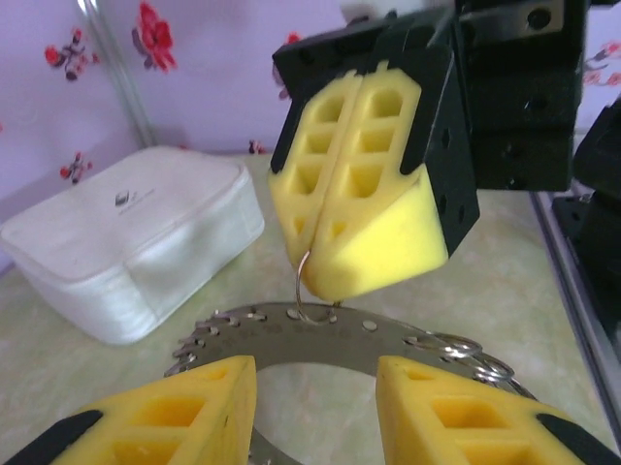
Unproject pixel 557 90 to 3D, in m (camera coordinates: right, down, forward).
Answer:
(0.075, -0.043, 0.115)

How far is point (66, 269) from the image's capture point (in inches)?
14.30

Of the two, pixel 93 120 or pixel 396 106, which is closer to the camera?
pixel 396 106

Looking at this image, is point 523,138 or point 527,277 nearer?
point 523,138

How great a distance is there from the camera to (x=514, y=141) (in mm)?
129

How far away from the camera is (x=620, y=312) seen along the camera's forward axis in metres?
0.33

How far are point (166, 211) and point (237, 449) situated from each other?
38.5 centimetres

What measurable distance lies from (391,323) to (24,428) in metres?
0.39

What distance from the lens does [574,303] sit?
0.36 metres

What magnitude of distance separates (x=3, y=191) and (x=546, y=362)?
72.3 centimetres

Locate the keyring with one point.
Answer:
(299,290)

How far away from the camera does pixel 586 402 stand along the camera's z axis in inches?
11.13

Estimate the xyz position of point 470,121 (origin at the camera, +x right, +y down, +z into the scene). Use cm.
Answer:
(5.6, -3.9, 13.2)

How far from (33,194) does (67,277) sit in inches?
13.82

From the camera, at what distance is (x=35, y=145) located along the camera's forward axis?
60.8 cm

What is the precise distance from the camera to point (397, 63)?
4.26 inches

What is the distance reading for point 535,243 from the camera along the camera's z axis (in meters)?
0.43

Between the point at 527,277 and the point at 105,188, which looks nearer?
the point at 527,277
